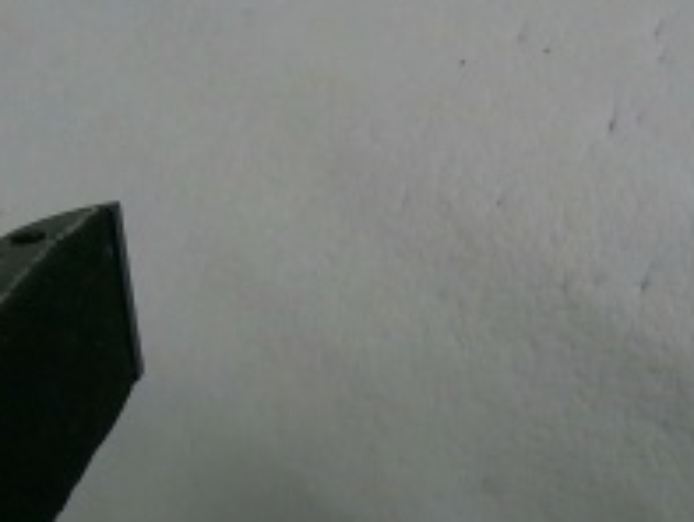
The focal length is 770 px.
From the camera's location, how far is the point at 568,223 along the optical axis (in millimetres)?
133

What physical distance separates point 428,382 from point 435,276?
0.019 meters

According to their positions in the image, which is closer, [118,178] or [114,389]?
[114,389]

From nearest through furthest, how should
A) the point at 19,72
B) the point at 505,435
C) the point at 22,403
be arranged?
the point at 22,403
the point at 505,435
the point at 19,72

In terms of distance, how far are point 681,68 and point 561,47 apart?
24mm

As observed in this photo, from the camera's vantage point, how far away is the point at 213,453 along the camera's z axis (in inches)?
4.86

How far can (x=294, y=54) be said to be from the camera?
158mm

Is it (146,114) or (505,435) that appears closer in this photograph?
(505,435)

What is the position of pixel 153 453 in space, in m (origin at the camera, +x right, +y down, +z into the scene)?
(-0.030, 0.029, 0.125)

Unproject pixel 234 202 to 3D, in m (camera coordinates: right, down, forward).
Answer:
(-0.020, -0.011, 0.143)

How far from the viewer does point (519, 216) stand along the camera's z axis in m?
0.135

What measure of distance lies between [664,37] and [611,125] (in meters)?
0.026

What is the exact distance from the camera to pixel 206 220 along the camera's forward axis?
0.467ft

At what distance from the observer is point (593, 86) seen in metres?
0.145

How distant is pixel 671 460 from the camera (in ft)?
0.373

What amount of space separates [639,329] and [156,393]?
79 mm

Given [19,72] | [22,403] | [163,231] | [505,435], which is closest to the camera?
[22,403]

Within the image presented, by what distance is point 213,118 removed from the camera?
15.3 centimetres

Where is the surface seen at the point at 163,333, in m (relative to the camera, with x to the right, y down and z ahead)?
(-0.030, 0.012, 0.133)

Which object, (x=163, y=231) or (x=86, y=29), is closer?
(x=163, y=231)

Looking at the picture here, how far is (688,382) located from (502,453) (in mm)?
32

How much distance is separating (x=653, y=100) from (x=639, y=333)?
0.049 m

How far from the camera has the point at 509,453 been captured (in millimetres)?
117
